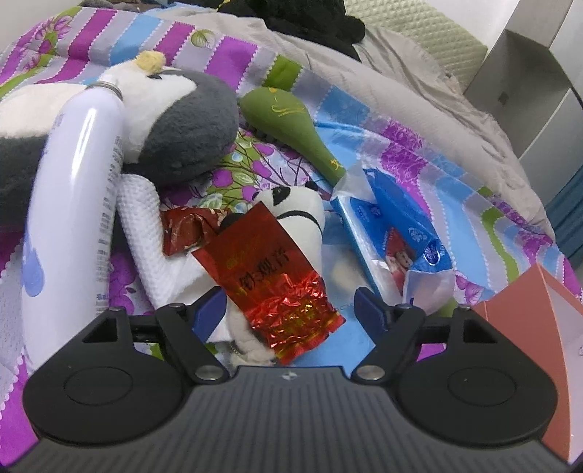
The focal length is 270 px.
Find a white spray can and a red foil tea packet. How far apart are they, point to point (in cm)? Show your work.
White spray can: at (71, 209), depth ≈ 11.2 cm
Red foil tea packet: at (258, 263), depth ≈ 17.2 cm
Difference across the image ≈ 10.3 cm
Depth difference = 17.2 − 11.2 = 6.0 cm
Distance = √(difference across the image² + depth difference²) = √(10.3² + 6.0²) = 11.9 cm
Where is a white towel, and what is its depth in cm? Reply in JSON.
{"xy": [177, 278], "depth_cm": 17.1}
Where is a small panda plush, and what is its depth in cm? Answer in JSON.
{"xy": [298, 206], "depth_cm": 22.0}
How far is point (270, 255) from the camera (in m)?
0.171
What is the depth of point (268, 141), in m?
0.352
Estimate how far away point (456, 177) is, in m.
0.451
